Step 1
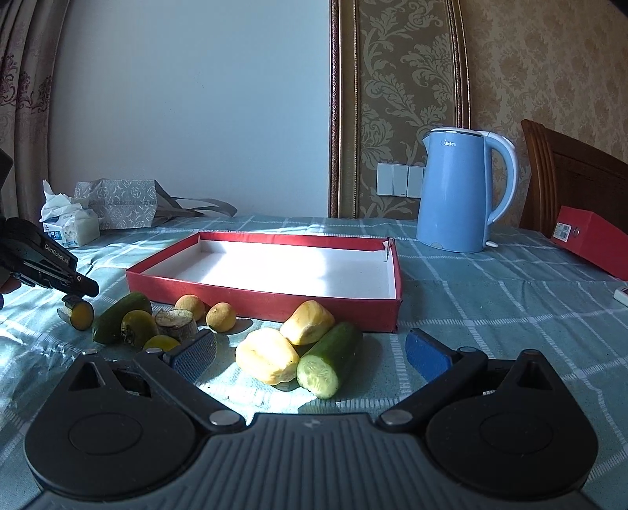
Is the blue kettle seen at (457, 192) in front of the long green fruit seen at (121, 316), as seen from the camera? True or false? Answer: false
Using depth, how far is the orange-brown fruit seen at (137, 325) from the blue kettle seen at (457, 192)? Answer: 523 millimeters
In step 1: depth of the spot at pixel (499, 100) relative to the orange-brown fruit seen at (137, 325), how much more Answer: 483 millimeters
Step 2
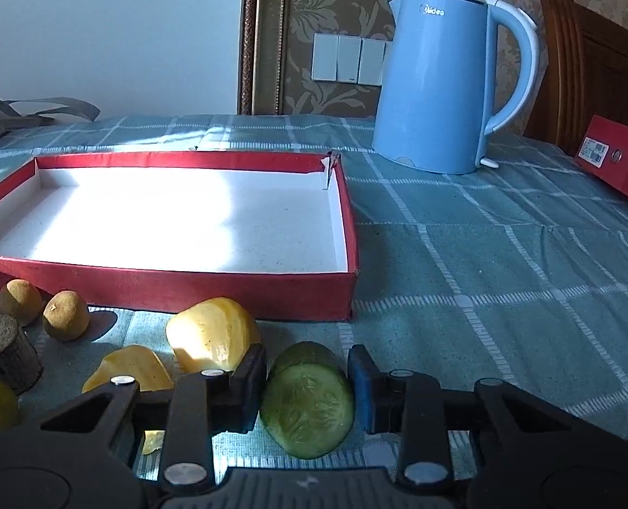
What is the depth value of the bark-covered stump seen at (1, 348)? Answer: 151 millimeters
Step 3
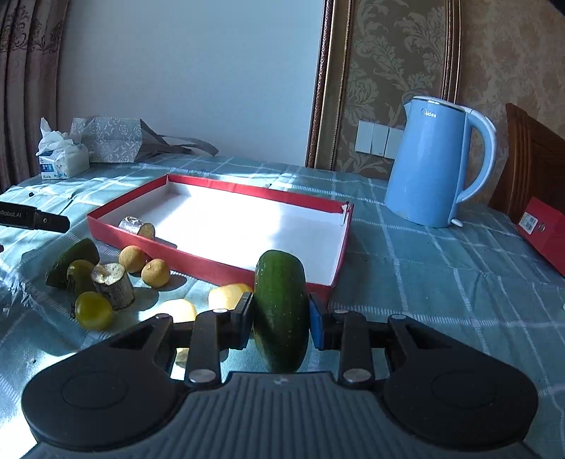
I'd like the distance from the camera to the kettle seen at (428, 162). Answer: 399 millimeters
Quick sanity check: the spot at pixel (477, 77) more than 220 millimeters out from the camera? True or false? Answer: true
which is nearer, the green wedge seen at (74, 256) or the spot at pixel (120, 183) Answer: the green wedge seen at (74, 256)
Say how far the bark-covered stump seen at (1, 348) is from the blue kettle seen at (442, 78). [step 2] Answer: 491 millimeters
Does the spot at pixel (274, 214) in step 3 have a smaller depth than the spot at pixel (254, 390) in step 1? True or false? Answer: false
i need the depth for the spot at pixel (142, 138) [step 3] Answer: 576 millimeters
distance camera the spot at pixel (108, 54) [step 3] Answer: 718 millimeters
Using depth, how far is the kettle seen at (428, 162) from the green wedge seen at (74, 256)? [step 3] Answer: 531 millimeters
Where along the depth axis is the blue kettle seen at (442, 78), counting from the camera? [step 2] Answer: 440 millimeters
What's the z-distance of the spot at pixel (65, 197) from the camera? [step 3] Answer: 393 millimeters
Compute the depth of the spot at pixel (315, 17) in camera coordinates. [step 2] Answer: 644 millimeters
